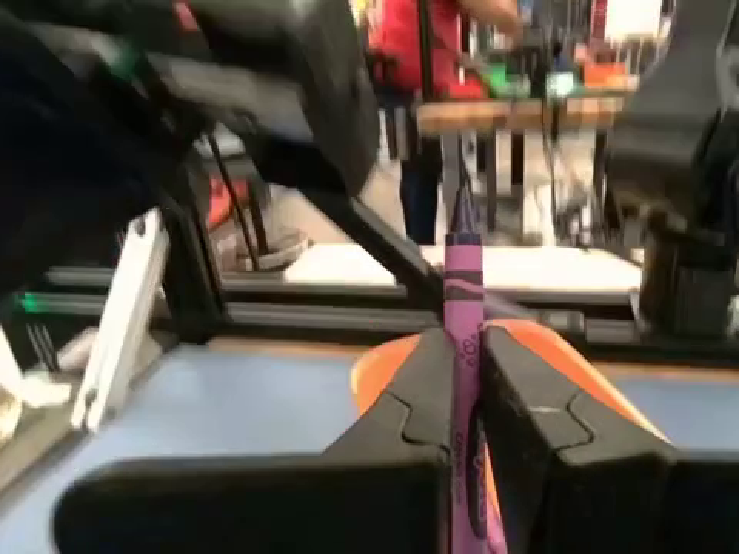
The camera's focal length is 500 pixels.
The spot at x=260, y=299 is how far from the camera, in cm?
About 45.4 cm.
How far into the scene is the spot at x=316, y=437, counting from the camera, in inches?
Roughly 11.9 in from the viewpoint.
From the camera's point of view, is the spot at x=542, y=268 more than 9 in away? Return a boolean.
True
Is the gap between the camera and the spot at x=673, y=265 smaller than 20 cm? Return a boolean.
False
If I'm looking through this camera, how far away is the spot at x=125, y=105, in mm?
106 mm or so.
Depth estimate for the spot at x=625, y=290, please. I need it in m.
Somewhere near 0.378 m.
